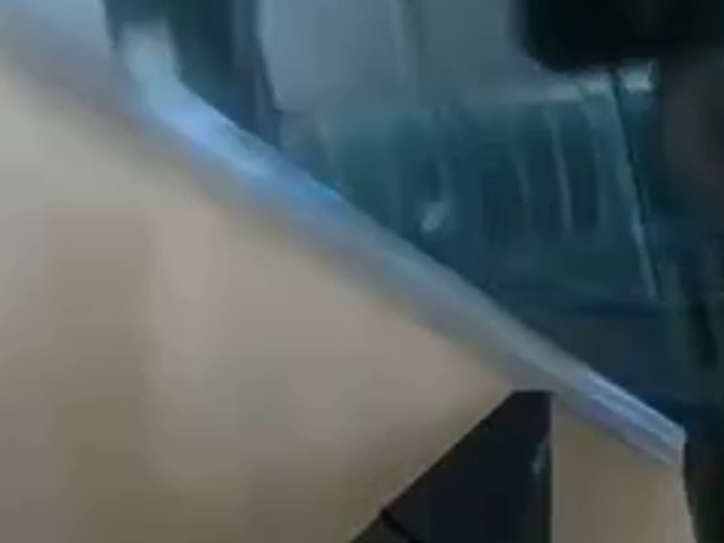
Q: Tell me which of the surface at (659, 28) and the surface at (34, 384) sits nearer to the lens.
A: surface at (34, 384)
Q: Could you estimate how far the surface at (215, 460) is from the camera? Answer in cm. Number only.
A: 8.6
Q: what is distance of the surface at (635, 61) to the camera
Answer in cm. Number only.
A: 10.2
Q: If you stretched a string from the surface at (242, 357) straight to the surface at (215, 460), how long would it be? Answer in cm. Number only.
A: 0.9
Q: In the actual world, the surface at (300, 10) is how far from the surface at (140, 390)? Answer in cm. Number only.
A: 3.6
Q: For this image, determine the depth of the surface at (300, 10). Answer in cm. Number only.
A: 8.9
